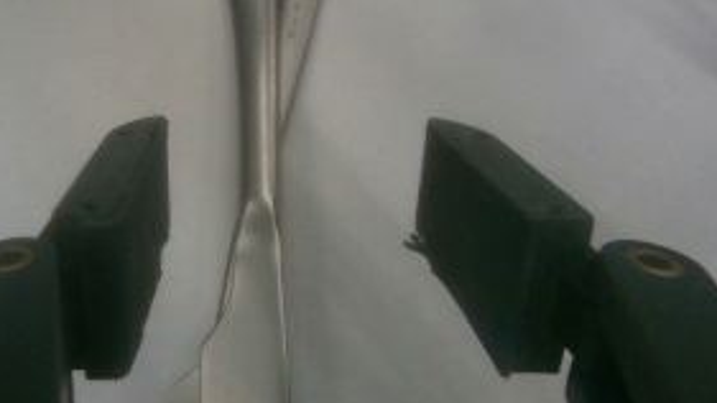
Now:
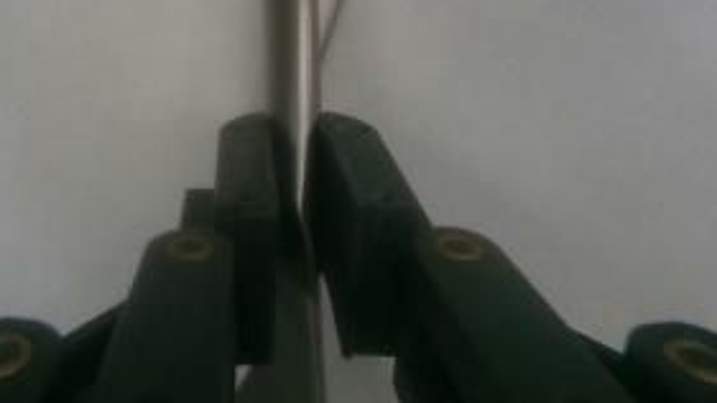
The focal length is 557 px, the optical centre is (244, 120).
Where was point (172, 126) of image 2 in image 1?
[178, 166]
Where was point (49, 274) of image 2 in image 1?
hidden
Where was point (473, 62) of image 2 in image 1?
[410, 97]
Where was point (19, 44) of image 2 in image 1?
[53, 114]
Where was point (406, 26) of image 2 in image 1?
[356, 75]
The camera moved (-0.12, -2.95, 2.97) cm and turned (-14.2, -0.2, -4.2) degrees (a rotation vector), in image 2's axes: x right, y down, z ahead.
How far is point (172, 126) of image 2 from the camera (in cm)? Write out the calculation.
Match in image 1: (178, 166)
Lens distortion: small
Corrected for the turn = (178, 166) rotated by (14.2, 0.2, 4.2) degrees = (181, 22)
Disparity in y = 22 − 126 = -104 px
Pixels from centre = 22 − 120 = -98 px
Depth = (focal length × move down − pixels from centre × move ahead) ÷ disparity = (557 × (-2.95) − (-98) × 2.97) ÷ (-104) = (-1643.15 − (-291.06)) ÷ (-104) = -1352.09 ÷ (-104) = 13.0 cm
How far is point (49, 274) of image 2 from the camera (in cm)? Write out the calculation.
Match in image 1: hidden, so can't triangulate
Estimated depth ≈ 12.8 cm
